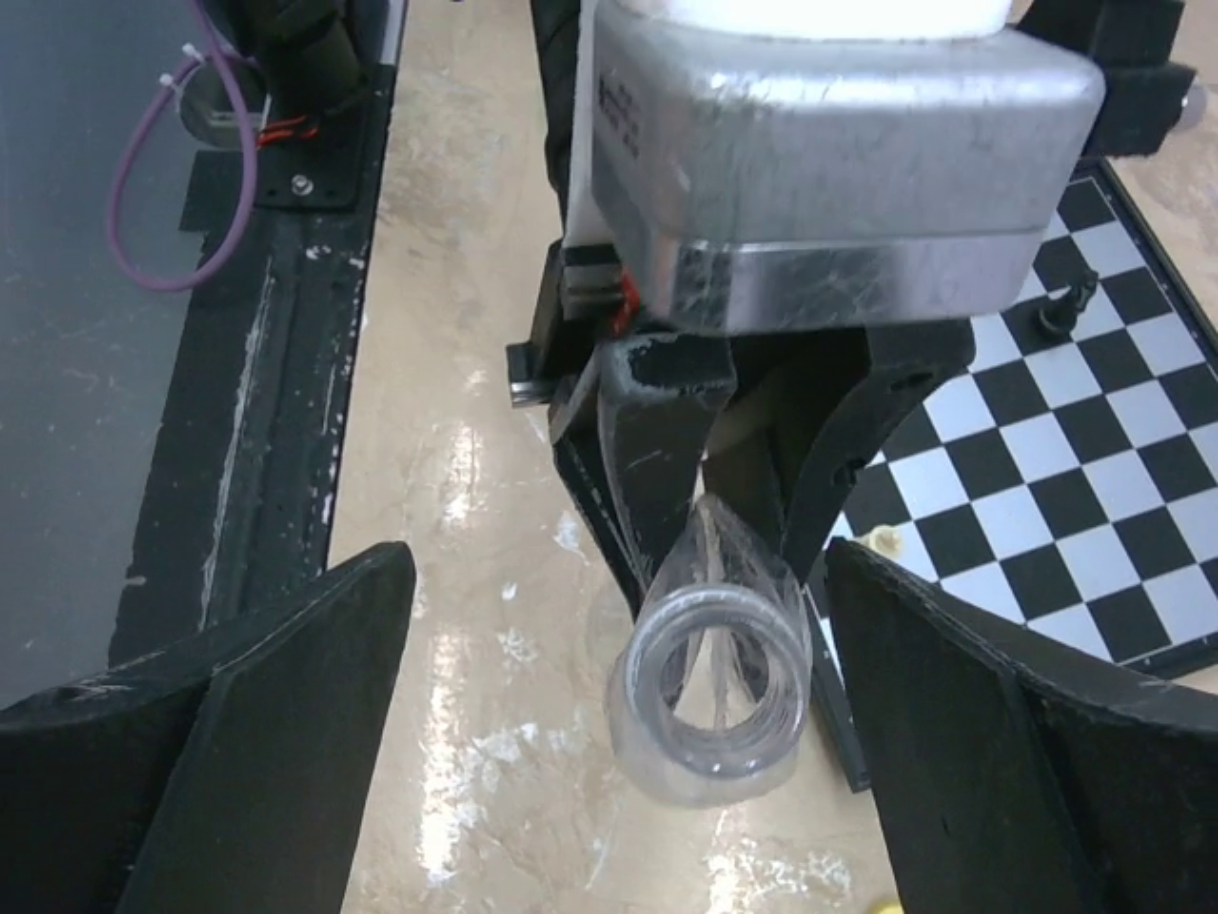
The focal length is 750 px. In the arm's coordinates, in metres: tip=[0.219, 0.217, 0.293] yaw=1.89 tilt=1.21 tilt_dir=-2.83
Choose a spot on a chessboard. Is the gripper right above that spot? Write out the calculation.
Chessboard: at (1047, 490)
Going straight down, the gripper lands at: (619, 668)
Error right in the picture ~ 0.244 m
Error up in the picture ~ 0.095 m
Picture right, in the arm's axes = (cos(yaw), sin(yaw)) = (cos(1.89), sin(1.89)) = (-0.314, 0.949)
Picture up, in the arm's axes = (-sin(yaw), cos(yaw)) = (-0.949, -0.314)
Move = error right * picture right + error up * picture up = 0.244 * (-0.314, 0.949) + 0.095 * (-0.949, -0.314) = (-0.167, 0.202) m
New position = tip + move = (0.219, 0.217) + (-0.167, 0.202) = (0.052, 0.419) m
Distance to move = sqrt((-0.167)**2 + 0.202**2) = 0.262 m
Lined up (within 0.02 m)? 0.262 >= 0.02, so no
